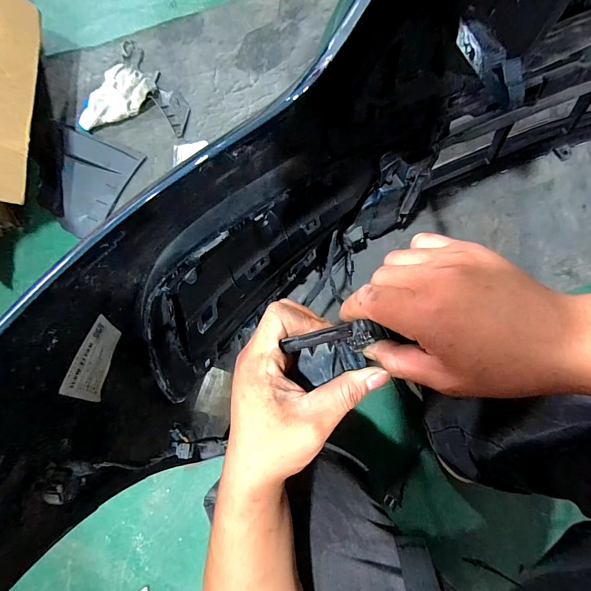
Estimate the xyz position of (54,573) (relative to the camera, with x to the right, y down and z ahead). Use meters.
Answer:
(-0.458, 0.528, 0.616)

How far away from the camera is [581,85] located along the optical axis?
0.526 metres

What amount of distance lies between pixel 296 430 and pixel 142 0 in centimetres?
102.9

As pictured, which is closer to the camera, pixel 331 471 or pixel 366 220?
pixel 331 471

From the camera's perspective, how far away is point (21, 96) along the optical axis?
59.8 centimetres

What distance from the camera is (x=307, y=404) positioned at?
8.99 inches

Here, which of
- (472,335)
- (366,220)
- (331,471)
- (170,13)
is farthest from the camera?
(170,13)

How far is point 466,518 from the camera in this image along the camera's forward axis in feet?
2.043

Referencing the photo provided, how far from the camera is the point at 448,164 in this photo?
25.80 inches

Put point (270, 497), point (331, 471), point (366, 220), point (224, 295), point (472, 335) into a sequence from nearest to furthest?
point (472, 335)
point (270, 497)
point (331, 471)
point (224, 295)
point (366, 220)

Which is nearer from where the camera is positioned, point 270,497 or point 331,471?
point 270,497

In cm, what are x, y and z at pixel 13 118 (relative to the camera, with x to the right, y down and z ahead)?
(-50.7, -31.8, 58.7)

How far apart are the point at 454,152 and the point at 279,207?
47.0 cm

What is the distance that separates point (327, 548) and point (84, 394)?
0.282 m

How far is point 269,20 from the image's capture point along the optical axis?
74.7 centimetres

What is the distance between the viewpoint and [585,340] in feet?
0.550

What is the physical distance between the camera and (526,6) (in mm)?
283

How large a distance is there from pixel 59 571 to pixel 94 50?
1076mm

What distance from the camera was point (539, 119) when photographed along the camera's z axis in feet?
2.326

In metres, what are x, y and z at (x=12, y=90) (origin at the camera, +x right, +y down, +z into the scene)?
(-0.510, -0.369, 0.588)

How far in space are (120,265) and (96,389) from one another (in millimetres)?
144

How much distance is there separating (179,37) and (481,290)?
0.886m
